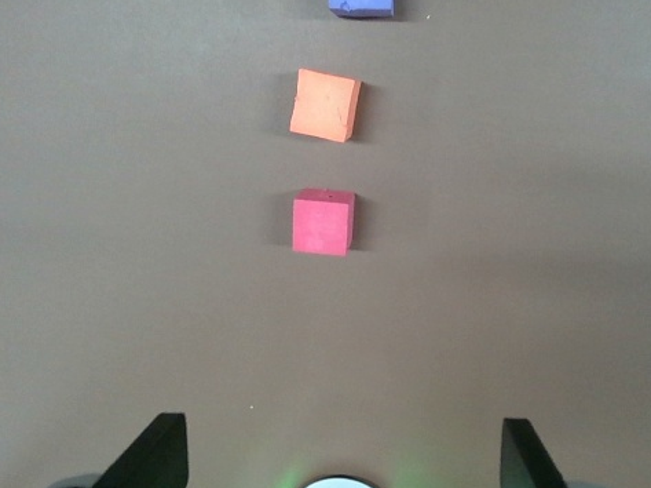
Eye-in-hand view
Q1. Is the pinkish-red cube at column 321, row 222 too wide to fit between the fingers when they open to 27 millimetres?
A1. yes

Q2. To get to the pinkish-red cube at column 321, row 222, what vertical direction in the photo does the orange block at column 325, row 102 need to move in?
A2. down

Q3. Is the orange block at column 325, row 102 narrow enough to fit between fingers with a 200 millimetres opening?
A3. yes

